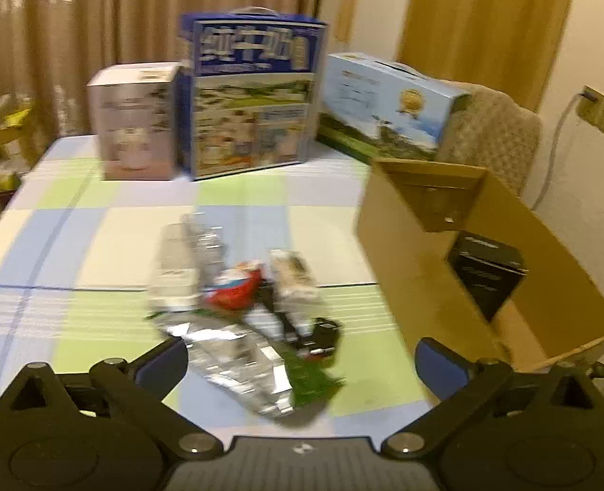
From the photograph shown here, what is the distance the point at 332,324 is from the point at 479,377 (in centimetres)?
31.5

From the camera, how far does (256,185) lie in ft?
2.01

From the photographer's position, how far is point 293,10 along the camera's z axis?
1.25 metres

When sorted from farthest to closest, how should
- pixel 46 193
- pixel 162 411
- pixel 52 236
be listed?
pixel 46 193
pixel 52 236
pixel 162 411

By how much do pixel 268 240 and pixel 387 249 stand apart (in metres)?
0.17

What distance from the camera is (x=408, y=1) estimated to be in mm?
632

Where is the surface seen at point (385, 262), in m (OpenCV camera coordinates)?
(0.106, 0.021, 0.444)

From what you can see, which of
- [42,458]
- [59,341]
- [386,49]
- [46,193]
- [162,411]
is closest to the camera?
[42,458]

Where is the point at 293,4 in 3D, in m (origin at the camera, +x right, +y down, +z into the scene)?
(-0.034, -0.994, 1.230)

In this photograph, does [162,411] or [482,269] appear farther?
[482,269]

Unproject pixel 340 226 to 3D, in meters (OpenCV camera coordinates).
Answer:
(0.060, -0.030, 0.561)

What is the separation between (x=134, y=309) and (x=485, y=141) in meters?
0.89

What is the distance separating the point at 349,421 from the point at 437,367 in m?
0.24

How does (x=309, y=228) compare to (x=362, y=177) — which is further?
(x=362, y=177)

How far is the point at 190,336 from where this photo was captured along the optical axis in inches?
13.12

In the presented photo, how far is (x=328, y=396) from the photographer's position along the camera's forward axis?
0.34 meters

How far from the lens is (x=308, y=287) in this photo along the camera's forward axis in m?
0.42

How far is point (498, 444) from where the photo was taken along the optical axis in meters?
0.05

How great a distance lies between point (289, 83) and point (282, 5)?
974 millimetres

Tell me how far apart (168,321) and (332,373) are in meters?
0.18

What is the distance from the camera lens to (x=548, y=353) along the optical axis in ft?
1.29

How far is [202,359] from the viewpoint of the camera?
331 mm

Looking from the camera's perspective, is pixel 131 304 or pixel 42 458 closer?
pixel 42 458
